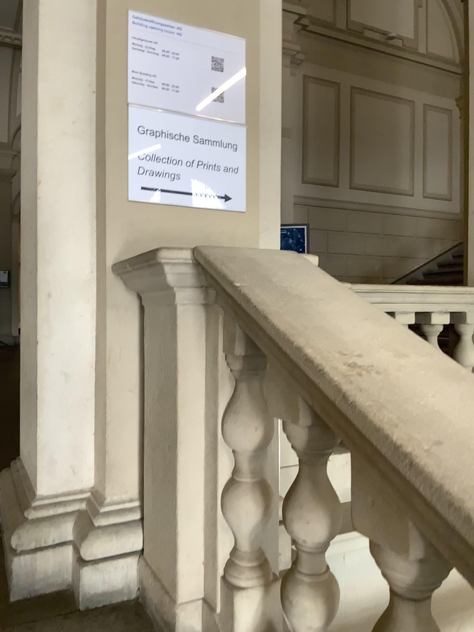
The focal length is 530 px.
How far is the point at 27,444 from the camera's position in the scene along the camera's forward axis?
1711mm

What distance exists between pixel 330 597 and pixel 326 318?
548 millimetres

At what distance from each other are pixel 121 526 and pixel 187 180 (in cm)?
112

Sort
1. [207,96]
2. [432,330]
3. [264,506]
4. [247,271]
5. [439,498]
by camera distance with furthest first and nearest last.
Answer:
[432,330] → [207,96] → [264,506] → [247,271] → [439,498]

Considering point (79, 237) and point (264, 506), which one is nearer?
point (264, 506)

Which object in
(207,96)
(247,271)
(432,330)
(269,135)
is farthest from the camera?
(432,330)

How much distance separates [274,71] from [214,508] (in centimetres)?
164

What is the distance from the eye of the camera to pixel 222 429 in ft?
4.18

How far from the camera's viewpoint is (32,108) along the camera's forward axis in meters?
1.72

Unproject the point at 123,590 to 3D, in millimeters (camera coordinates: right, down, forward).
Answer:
(-338, 844, 1585)

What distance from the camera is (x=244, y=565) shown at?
126 centimetres

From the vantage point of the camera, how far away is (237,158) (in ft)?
6.09

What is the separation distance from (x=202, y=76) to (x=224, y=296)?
1.03 metres

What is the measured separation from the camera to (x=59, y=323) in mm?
1726

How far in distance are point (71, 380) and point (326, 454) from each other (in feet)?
3.41

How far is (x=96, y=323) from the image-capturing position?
178 centimetres

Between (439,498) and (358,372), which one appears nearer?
(439,498)

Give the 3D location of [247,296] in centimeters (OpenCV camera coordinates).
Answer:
(2, -2, 101)

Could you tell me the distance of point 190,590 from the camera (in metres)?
1.35

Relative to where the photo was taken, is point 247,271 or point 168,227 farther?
point 168,227

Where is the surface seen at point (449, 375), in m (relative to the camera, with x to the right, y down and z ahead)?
(0.34, 0.10, 0.83)

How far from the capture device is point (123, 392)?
1673 mm

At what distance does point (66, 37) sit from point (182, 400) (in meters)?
1.26
